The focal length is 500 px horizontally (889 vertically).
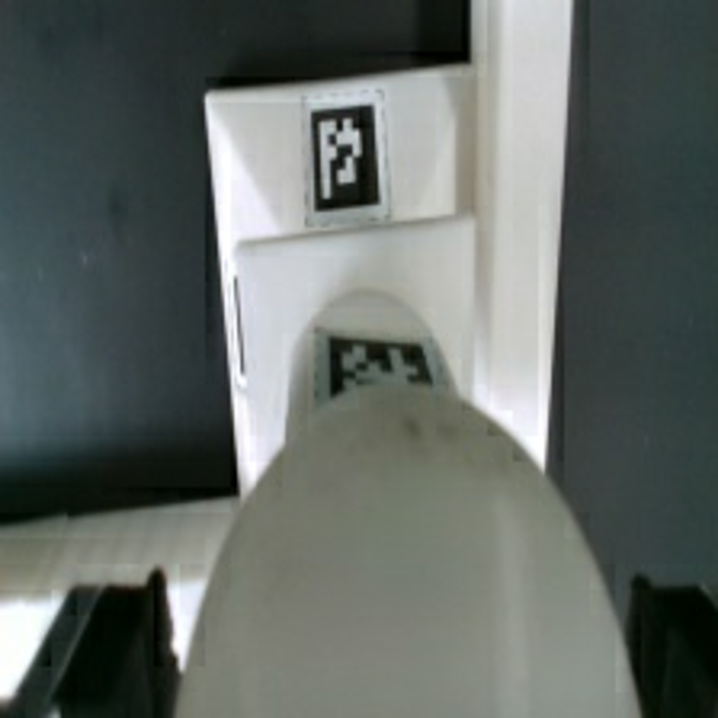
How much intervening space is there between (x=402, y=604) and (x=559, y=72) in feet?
0.396

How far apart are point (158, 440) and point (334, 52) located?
0.335 feet

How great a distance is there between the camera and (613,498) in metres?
0.213

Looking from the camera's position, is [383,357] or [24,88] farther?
[24,88]

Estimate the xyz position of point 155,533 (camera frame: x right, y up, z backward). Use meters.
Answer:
(-0.075, -0.037, -0.183)

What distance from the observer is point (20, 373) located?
180 millimetres

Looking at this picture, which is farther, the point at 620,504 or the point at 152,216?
the point at 620,504

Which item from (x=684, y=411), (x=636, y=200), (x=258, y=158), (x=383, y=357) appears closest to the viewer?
(x=383, y=357)

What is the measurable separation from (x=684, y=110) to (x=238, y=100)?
15.7 centimetres

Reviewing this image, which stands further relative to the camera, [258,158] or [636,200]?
[636,200]

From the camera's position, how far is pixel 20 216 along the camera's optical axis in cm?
16.9

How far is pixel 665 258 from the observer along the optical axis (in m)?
0.193

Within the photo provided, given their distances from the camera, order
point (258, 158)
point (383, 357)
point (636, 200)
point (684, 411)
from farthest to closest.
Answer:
point (684, 411) > point (636, 200) > point (258, 158) > point (383, 357)

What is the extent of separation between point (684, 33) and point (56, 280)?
0.732ft

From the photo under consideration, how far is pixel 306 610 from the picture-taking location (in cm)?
5.4

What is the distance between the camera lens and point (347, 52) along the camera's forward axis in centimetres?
16.8

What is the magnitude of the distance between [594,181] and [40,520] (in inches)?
8.57

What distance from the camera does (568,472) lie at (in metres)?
0.208

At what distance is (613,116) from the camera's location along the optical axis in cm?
18.1

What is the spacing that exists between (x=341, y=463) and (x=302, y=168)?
106 millimetres

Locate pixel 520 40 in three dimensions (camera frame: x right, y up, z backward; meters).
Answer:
(0.044, 0.050, -0.143)

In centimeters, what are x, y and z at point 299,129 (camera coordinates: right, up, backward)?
(-2.0, 4.0, -16.0)

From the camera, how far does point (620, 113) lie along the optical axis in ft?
0.593
